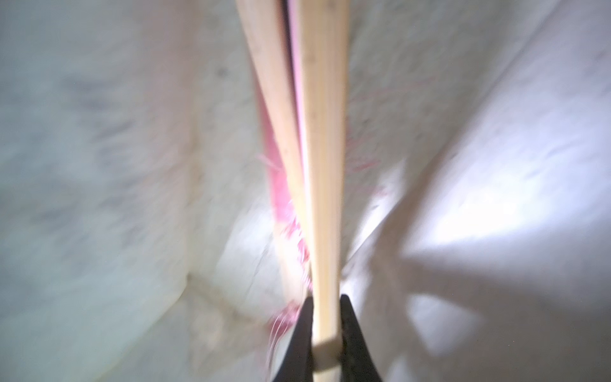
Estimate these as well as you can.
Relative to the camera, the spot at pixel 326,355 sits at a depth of 0.072 m.
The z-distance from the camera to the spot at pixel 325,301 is 0.073 m.
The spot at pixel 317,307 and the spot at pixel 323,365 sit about 0.018 m from each other.
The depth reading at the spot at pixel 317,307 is 0.074 m.
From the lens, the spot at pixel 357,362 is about 0.061 m away.
